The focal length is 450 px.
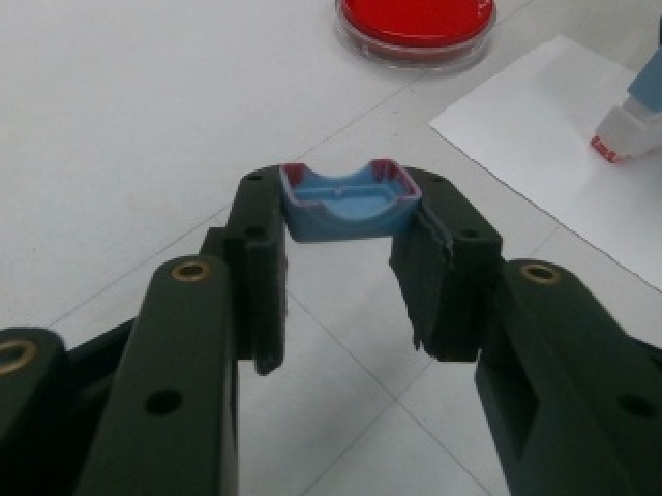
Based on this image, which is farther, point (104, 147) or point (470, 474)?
point (104, 147)

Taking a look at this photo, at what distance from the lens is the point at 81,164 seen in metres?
0.18

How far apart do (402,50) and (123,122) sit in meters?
0.13

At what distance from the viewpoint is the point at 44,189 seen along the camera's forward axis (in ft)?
0.57

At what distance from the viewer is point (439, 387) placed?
13.7 centimetres

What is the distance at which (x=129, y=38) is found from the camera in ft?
0.75

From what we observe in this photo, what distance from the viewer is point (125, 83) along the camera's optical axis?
0.21 m

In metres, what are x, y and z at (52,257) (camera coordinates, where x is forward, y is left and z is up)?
(0.157, 0.101, -0.003)

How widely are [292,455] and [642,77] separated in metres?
0.18

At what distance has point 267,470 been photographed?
0.12 m

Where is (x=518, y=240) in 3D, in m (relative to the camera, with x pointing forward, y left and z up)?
(0.167, -0.068, 0.003)

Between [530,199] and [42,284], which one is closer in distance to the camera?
[42,284]

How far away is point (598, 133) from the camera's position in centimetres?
18.8

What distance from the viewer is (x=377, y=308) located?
0.15 metres

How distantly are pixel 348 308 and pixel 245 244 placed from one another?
0.08 metres

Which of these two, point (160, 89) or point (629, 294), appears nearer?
point (629, 294)

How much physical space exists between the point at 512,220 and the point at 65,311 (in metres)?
0.16

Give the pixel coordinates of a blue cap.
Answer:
(348, 203)
